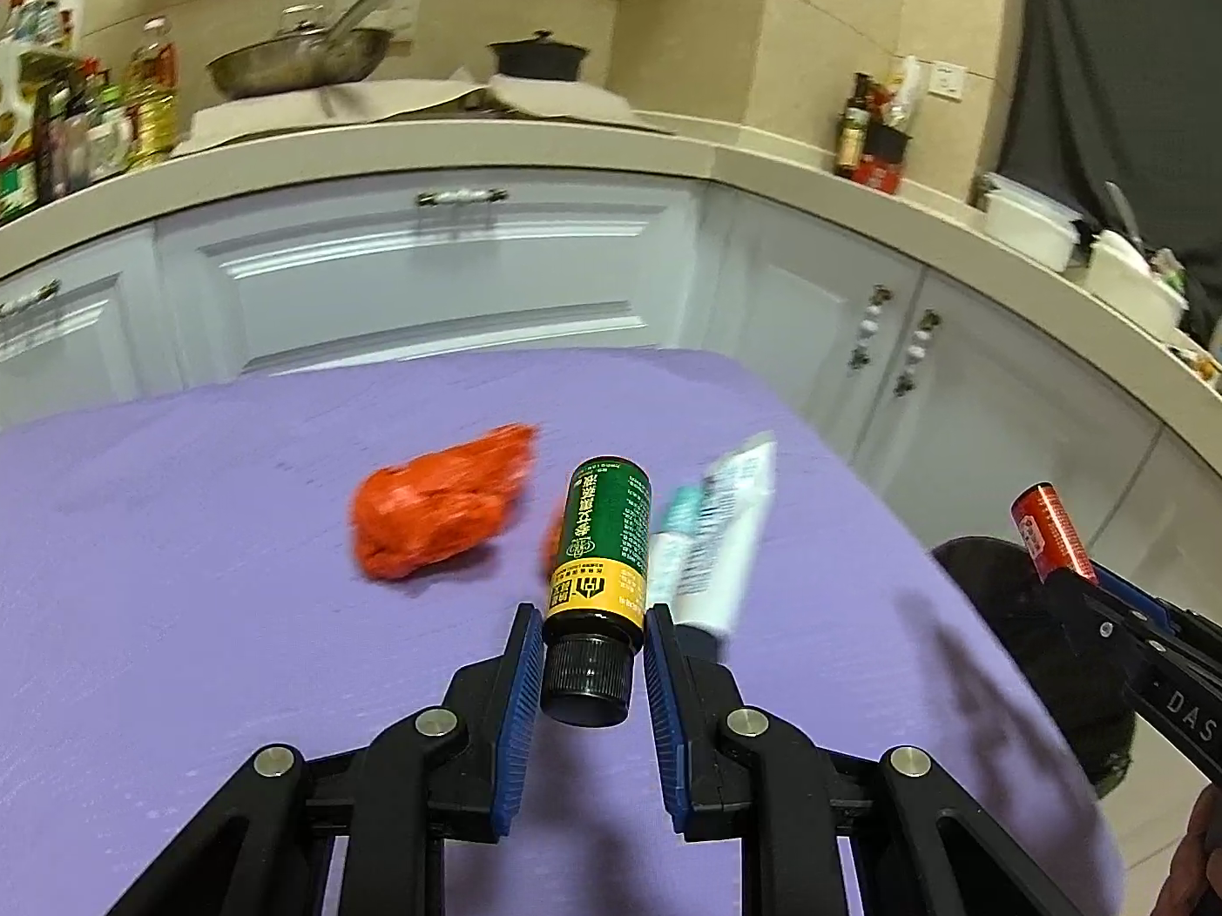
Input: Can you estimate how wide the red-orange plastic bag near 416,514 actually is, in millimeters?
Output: 44
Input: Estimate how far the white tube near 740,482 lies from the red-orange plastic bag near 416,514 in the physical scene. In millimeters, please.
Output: 149
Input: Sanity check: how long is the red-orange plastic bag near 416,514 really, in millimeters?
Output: 83
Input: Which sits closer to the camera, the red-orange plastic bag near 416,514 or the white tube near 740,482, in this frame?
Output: red-orange plastic bag
